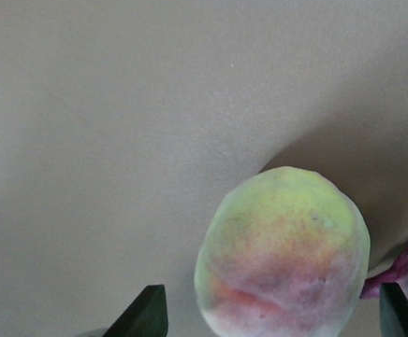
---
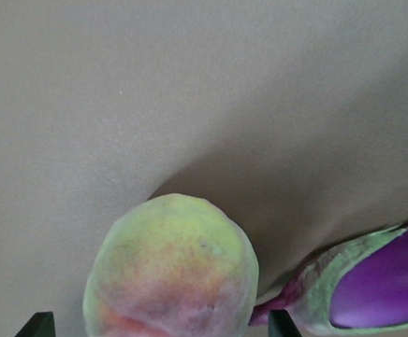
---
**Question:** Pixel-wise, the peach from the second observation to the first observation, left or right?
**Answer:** Right

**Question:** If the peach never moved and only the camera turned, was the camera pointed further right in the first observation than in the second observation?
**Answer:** No

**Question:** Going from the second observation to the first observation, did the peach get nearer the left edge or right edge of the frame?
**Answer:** Right edge

